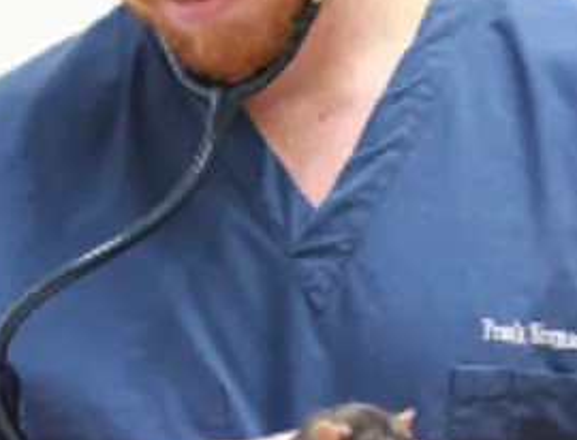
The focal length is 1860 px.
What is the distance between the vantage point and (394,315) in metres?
0.92

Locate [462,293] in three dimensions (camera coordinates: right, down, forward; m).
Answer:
(0.09, 0.04, 0.92)

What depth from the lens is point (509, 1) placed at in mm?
1024

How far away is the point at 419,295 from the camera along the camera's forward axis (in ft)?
3.02

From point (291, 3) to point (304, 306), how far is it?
0.16m

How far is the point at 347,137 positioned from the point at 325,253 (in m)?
0.08

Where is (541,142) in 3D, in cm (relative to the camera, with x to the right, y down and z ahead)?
(13, -4, 97)

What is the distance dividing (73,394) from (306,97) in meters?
0.21

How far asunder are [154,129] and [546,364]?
26 centimetres

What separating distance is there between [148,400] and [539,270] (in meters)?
0.21

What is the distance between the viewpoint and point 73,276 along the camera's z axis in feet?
2.95

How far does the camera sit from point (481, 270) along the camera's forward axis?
0.92 metres

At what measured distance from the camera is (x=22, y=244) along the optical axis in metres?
0.98

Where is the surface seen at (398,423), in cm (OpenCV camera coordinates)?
(5, 9, 83)

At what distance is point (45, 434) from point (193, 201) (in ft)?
0.47

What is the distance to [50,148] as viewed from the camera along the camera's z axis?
1.01 meters

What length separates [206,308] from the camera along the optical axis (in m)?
0.96

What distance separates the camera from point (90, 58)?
3.43 feet
